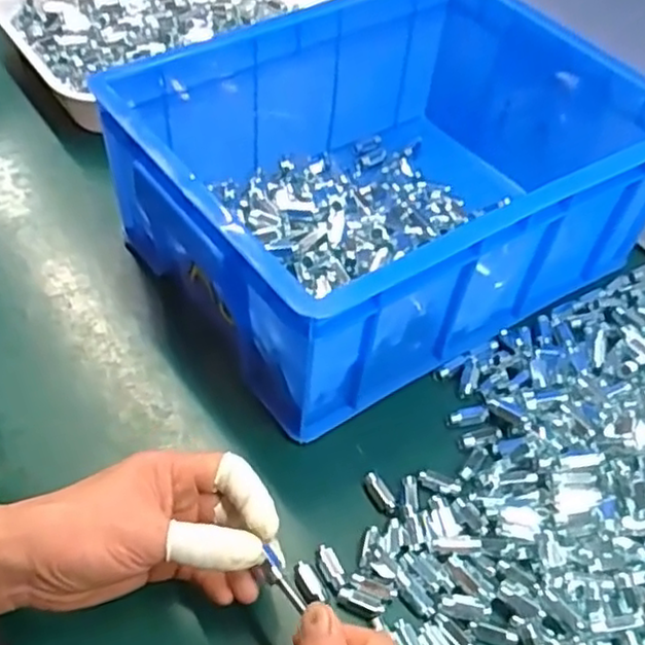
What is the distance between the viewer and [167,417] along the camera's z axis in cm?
47.8

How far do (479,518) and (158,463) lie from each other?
0.20 meters

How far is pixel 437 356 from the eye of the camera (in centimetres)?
51.5

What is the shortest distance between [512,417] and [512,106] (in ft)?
1.00

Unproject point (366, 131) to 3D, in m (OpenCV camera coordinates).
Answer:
(0.037, -0.163, 0.693)

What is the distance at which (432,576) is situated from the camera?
1.304ft

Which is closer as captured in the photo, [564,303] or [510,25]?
[564,303]

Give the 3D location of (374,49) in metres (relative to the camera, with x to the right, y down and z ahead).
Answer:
(0.040, -0.213, 0.642)

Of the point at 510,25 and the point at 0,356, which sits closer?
the point at 0,356

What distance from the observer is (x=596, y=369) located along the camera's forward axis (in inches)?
20.17

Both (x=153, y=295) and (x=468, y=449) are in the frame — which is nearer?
(x=468, y=449)

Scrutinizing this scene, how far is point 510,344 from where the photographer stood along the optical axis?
1.729 ft

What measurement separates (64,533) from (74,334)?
0.22 meters

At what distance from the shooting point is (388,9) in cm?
62.3

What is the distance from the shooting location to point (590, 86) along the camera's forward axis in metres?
0.60

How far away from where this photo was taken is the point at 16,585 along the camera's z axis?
0.33 meters

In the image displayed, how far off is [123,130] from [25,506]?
25.1 cm

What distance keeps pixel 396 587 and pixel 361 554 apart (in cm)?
2.8

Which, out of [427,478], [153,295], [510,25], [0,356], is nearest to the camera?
[427,478]

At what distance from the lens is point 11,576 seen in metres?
0.32

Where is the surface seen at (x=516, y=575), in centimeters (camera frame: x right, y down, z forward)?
(11.4, 15.1, 40.3)

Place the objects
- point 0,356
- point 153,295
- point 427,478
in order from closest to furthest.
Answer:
point 427,478
point 0,356
point 153,295

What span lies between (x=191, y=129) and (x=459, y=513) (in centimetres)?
35.1
